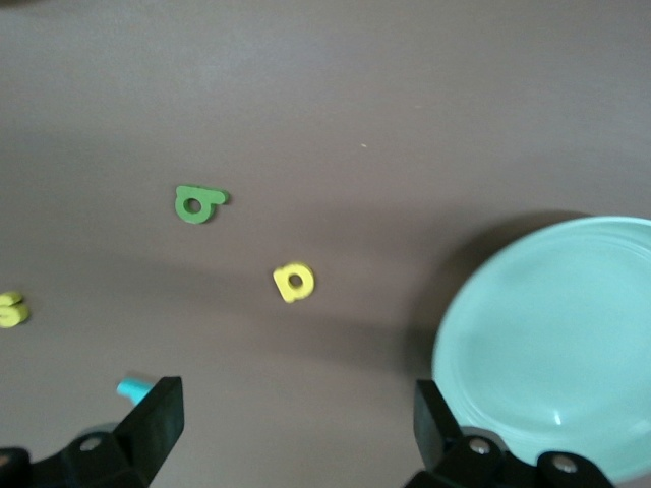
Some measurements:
which one closer to camera, the surface at (52, 104) or the surface at (116, 353)?

The surface at (52, 104)

between the surface at (80, 147) and the surface at (84, 337) which is further from camera

The surface at (84, 337)

What's the as-the-crow-flies distance from the surface at (60, 182) to the surface at (52, 104)? [cm]

5.0 cm

What is the depth value of the surface at (326, 413)? [cm]

30.6 cm

Tell me the distance from the viewpoint to the surface at (320, 21). [cm]

23.2 cm

Looking at this photo, what's the depth of the surface at (60, 182)? [cm]

26.5 cm

